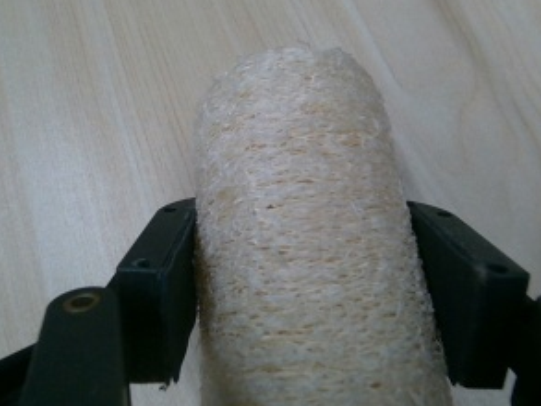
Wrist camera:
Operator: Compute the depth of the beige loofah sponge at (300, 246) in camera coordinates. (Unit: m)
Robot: 0.060 meters
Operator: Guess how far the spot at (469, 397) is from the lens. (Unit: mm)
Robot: 91 millimeters
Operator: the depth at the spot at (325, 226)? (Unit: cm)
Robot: 6.1 centimeters
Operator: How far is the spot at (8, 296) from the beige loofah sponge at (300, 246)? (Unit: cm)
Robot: 9.9 centimeters
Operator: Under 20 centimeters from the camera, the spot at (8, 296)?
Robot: yes
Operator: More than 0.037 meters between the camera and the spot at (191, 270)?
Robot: yes
